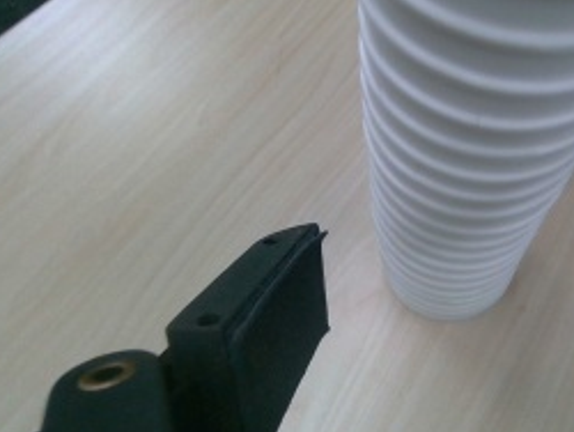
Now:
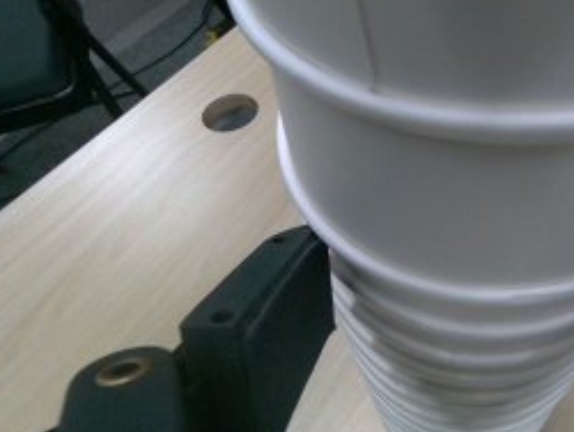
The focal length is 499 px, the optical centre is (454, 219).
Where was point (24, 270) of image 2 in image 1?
[17, 110]
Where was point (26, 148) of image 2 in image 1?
out of view
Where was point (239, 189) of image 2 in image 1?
[233, 48]
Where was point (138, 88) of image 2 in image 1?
out of view
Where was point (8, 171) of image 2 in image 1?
out of view
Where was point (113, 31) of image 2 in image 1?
out of view
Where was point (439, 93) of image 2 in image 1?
out of view
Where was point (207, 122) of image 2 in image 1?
out of view
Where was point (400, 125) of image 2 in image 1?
out of view
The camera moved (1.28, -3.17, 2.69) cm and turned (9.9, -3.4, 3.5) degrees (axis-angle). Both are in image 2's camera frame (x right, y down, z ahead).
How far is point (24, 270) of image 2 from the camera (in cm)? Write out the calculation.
In image 1: (17, 110)
Lens distortion: too large to triangulate
Depth ≈ 35.4 cm
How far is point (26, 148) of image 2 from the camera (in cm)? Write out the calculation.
In image 1: out of view, so can't triangulate
Depth ≈ 128.6 cm
